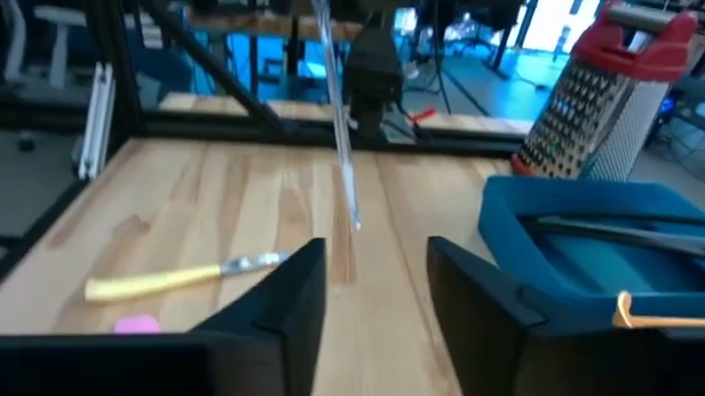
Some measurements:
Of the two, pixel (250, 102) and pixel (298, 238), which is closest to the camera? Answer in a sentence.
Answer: Comparing pixel (250, 102) with pixel (298, 238), the nearer to the camera is pixel (298, 238).
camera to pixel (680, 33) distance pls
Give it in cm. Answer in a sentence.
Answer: The camera sees pixel (680, 33) at a depth of 40.1 centimetres.
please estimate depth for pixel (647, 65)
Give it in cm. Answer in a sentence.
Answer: Pixel (647, 65) lies at roughly 41.8 centimetres from the camera.
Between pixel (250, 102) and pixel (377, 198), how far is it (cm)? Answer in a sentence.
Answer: The estimated distance from pixel (250, 102) to pixel (377, 198) is 23.7 centimetres.
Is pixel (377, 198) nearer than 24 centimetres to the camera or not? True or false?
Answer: False
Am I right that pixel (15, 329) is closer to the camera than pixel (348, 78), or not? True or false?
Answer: True
